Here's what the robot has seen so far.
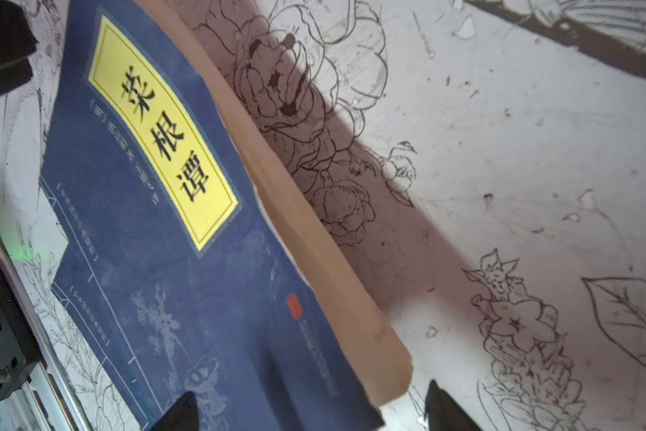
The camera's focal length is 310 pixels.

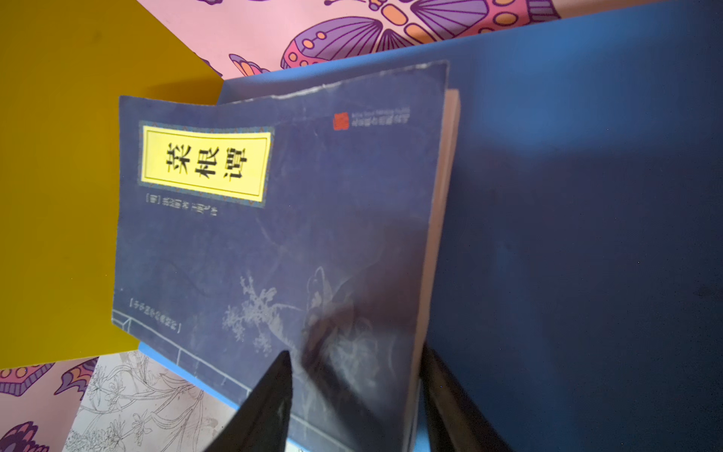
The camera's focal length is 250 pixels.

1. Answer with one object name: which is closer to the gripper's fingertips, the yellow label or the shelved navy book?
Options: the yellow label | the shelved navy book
the shelved navy book
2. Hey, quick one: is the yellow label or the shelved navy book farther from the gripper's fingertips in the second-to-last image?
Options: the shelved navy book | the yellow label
the yellow label
